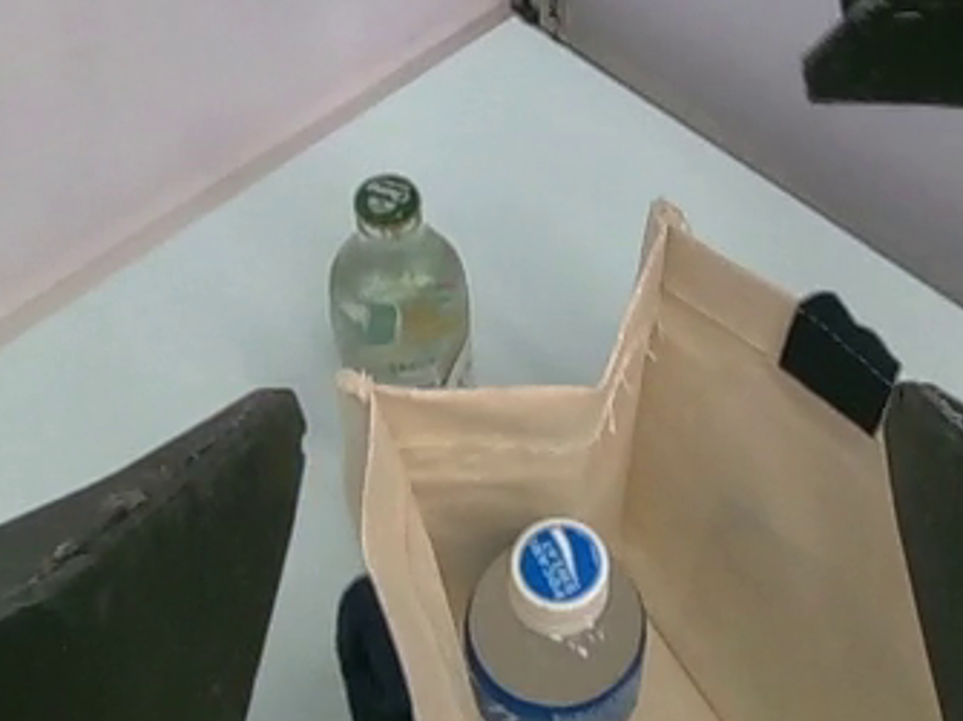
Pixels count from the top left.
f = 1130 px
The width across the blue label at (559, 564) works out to 1.0 in.
